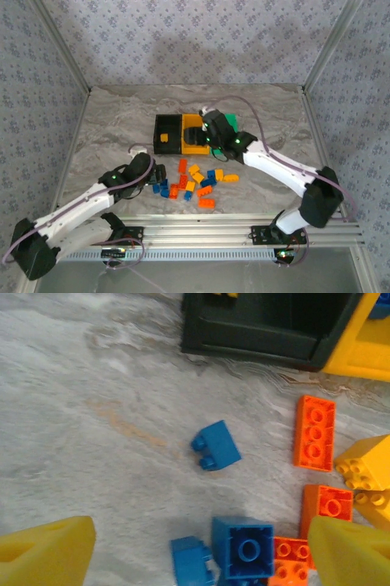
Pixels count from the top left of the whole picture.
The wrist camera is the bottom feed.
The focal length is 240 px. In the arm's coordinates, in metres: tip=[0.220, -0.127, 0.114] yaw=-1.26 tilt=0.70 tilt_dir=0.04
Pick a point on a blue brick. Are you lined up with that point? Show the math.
Blue brick: pixel (243, 548)
Where the gripper would land if lowered straight down: (174, 512)
Error right in the picture ≈ 0.042 m
Error up in the picture ≈ -0.022 m
Picture right, in the arm's axes = (cos(yaw), sin(yaw)) = (cos(-1.26), sin(-1.26)) = (0.306, -0.952)
Picture up, in the arm's axes = (-sin(yaw), cos(yaw)) = (0.952, 0.306)
Move = error right × picture right + error up × picture up = 0.042 × (0.306, -0.952) + (-0.022) × (0.952, 0.306) = (-0.008, -0.047) m
New position = tip + move = (0.220, -0.127) + (-0.008, -0.047) = (0.212, -0.174) m
Length of the move = √((-0.008)² + (-0.047)²) = 0.048 m
Lined up (within 0.02 m)? 0.048 ≥ 0.02, so no
